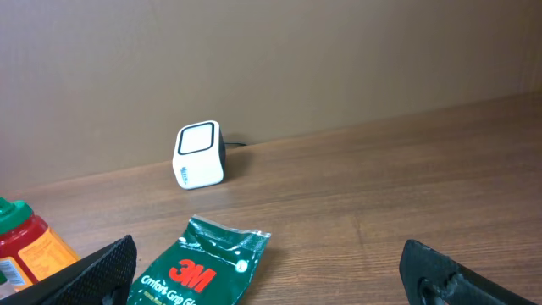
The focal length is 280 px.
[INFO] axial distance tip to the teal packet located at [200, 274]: 150 mm
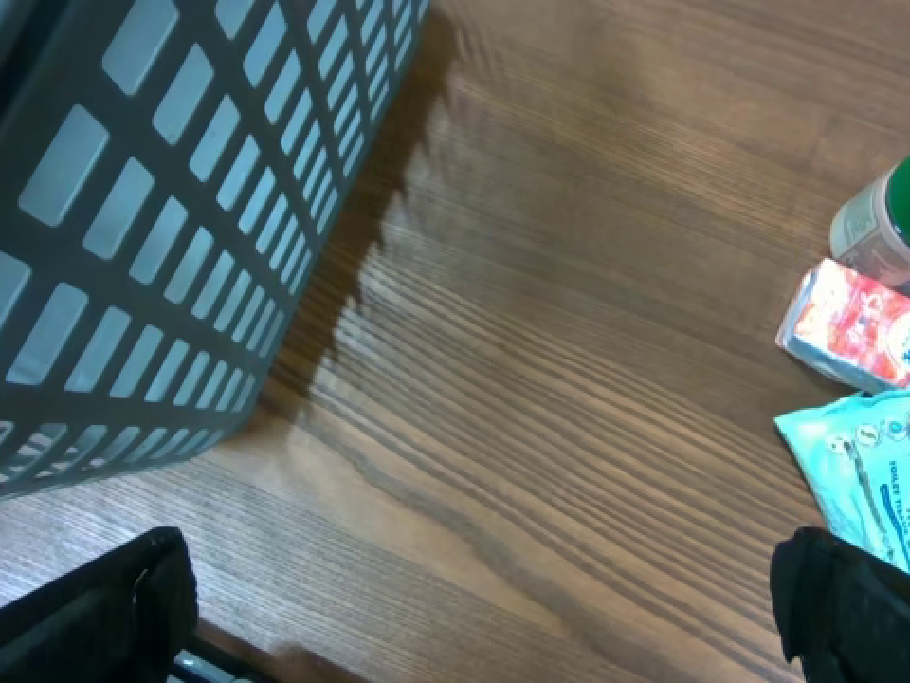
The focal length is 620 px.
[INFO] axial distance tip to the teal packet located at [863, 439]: 203 mm
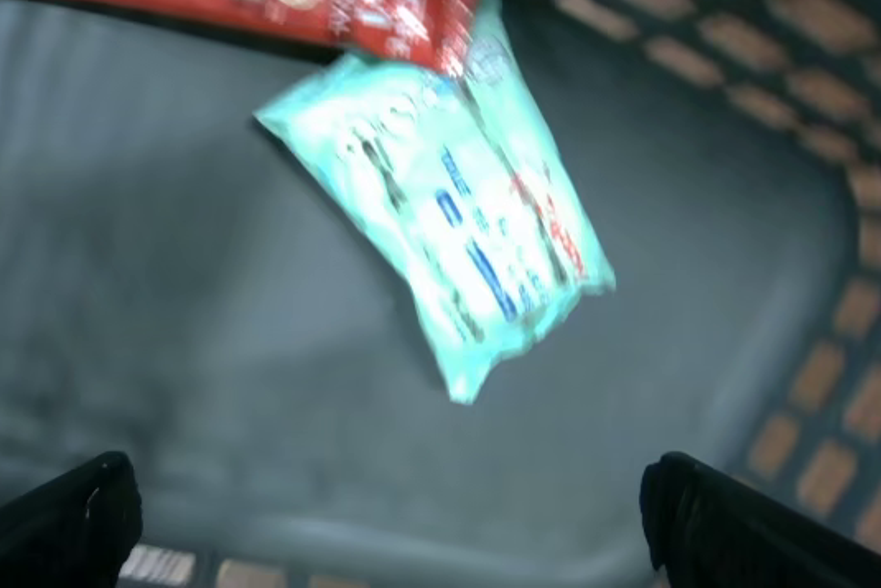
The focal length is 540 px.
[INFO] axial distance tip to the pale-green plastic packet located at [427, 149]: 96 mm
